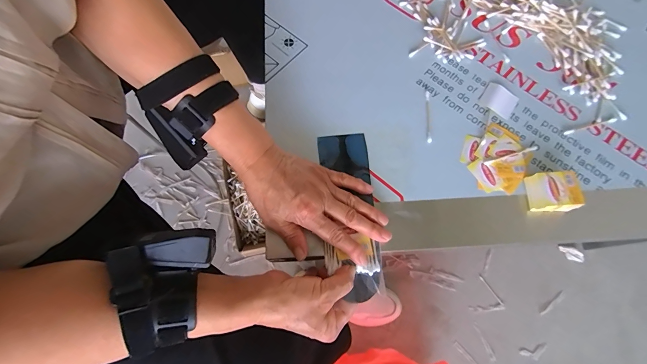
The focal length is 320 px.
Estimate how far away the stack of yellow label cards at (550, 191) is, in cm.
36.2
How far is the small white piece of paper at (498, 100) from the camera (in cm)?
41.1
